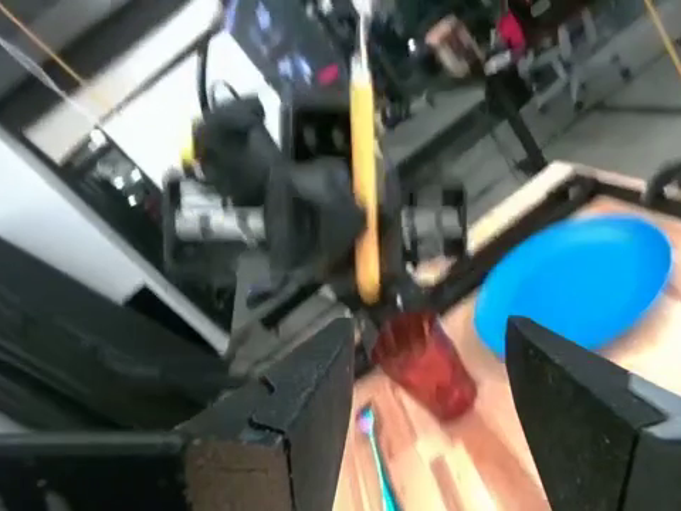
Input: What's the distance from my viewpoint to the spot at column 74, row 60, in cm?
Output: It's roughly 320.9 centimetres from the lens.
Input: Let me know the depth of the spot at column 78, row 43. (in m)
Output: Somewhere near 3.181 metres.
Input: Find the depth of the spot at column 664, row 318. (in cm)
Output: It's 42.9 centimetres away.
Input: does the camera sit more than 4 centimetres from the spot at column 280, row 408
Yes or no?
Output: Yes
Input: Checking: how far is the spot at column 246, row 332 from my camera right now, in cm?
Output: Looks like 107.1 centimetres.
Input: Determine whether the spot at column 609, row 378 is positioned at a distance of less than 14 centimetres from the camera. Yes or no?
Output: Yes
